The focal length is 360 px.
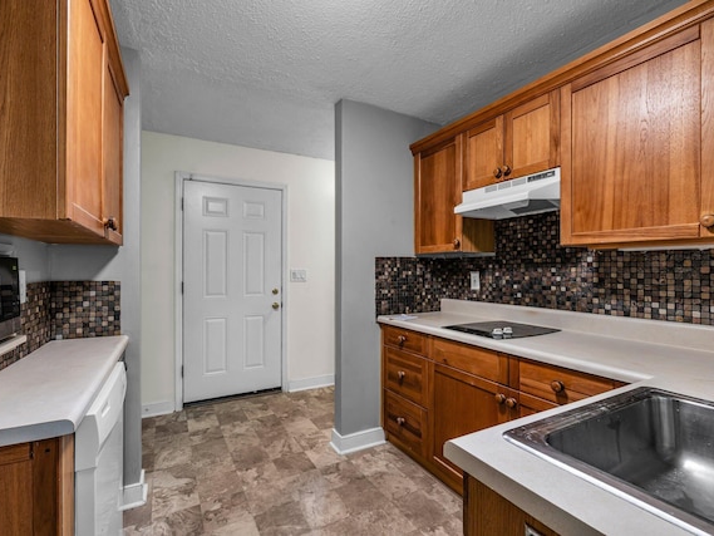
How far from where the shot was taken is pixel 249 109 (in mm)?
2609

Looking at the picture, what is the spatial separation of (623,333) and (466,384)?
80 centimetres

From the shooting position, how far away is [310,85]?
7.44 feet

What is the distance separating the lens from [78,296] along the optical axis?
1.75 metres

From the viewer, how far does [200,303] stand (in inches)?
123

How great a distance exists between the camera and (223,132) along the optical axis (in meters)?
2.98

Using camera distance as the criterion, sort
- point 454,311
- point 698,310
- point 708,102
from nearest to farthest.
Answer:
point 708,102 < point 698,310 < point 454,311

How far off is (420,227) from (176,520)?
7.32ft

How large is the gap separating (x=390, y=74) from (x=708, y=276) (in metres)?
1.84

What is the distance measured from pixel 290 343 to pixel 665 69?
3173 millimetres

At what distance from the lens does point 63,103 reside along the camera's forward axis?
915 millimetres

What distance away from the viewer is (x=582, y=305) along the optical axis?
2.02 metres

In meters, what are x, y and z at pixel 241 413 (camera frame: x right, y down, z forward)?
(-0.96, 1.21, 2.95)

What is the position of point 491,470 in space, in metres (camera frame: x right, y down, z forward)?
(0.23, 0.35, 0.64)

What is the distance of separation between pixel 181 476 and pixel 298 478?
0.69m

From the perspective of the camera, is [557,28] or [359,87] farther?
[359,87]

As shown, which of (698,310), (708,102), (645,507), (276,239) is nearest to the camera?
(645,507)

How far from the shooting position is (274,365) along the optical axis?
3457mm

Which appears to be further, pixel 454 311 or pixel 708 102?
pixel 454 311

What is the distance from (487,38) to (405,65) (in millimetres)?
441

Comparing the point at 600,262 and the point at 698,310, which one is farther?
the point at 600,262

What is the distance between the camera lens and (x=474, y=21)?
171 cm

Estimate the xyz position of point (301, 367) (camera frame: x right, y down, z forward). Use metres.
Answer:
(-0.56, 0.99, 3.58)
